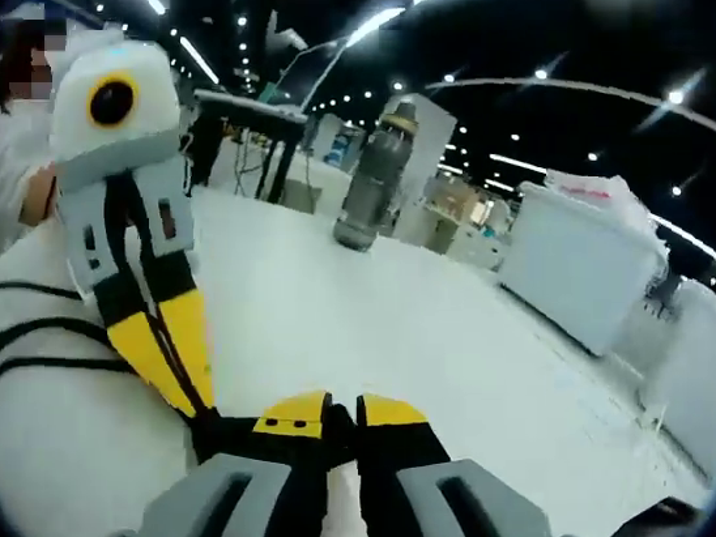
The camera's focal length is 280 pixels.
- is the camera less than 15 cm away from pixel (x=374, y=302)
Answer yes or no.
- No.
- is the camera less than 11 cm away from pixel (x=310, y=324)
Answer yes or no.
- No.
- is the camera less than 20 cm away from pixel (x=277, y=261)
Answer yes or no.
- No.
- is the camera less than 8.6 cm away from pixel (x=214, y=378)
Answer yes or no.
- No.
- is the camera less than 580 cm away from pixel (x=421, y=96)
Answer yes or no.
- Yes.
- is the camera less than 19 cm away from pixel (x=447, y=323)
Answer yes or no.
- No.
